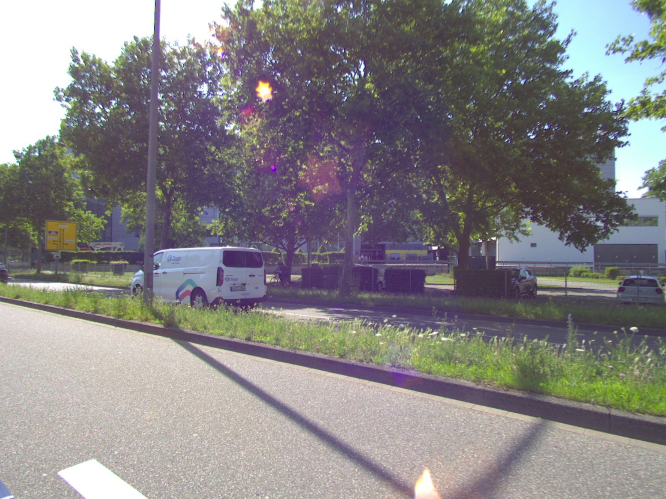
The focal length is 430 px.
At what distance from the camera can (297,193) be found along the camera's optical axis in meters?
19.1

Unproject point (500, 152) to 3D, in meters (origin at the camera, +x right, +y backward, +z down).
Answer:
(6.61, -17.31, -3.72)

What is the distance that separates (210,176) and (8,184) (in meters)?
25.1

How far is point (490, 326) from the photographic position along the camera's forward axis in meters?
10.9

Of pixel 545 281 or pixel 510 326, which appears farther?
pixel 545 281

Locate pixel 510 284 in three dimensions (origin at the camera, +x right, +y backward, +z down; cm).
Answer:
(854, -2116, 166)

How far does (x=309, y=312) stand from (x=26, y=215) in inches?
1510

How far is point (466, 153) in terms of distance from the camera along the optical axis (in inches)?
603

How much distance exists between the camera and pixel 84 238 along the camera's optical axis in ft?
152

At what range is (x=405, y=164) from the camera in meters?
21.6

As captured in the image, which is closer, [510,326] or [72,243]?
[510,326]

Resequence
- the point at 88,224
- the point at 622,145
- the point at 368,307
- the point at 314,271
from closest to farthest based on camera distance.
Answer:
the point at 368,307, the point at 622,145, the point at 314,271, the point at 88,224

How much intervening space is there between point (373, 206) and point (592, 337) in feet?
58.1

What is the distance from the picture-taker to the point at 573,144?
19.9 m

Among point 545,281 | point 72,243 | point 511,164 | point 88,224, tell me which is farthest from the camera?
point 88,224

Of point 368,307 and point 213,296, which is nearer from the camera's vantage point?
point 213,296

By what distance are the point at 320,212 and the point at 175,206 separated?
1012cm

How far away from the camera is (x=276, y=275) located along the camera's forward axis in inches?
472

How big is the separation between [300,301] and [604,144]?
651 inches

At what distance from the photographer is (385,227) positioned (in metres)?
27.3

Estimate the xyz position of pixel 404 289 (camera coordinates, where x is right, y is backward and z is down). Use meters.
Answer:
(3.99, -24.38, 2.17)

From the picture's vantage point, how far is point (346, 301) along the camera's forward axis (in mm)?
15750

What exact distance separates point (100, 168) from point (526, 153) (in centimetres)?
2139
